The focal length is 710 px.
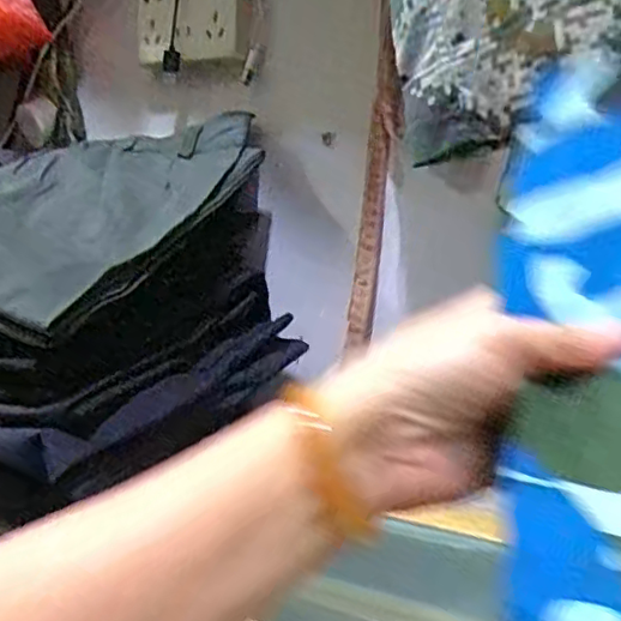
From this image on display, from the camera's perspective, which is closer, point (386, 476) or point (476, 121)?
point (386, 476)

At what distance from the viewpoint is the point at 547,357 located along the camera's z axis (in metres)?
0.257

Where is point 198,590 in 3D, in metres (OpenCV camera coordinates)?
(-0.037, 0.091, 0.226)

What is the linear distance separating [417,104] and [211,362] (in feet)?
0.825

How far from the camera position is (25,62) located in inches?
29.74

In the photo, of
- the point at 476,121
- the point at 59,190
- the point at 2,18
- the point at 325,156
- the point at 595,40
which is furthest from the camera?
the point at 2,18

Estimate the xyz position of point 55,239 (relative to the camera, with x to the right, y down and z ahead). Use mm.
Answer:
(-187, -52, 512)

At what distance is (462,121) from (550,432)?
0.911 feet

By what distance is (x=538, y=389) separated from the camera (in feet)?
0.827

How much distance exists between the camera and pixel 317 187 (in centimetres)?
63.3

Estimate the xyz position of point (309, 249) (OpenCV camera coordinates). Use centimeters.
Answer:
(-0.1, -5.4, 64.0)

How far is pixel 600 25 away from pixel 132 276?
316 millimetres

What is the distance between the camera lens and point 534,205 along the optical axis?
0.311 meters

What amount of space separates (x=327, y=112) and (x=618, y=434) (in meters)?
0.449

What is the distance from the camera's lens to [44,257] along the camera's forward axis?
49.6 cm

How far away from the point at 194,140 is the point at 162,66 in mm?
99

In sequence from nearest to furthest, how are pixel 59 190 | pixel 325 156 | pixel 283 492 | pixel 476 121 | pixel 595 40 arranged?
pixel 283 492 < pixel 595 40 < pixel 476 121 < pixel 59 190 < pixel 325 156

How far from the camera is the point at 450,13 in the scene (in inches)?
18.34

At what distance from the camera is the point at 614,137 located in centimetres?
31.9

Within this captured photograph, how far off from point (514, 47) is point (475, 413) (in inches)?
10.74

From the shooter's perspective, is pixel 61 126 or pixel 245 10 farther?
pixel 61 126

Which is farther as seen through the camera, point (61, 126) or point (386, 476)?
point (61, 126)

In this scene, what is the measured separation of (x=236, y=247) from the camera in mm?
600
